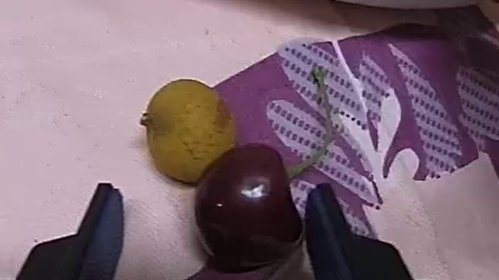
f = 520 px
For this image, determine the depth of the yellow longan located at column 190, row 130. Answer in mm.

~130 mm.

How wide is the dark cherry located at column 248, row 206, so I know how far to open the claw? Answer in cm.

~2.3 cm.

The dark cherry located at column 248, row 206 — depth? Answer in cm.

~11.2 cm.

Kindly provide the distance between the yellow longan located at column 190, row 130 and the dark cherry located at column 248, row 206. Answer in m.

~0.027 m.

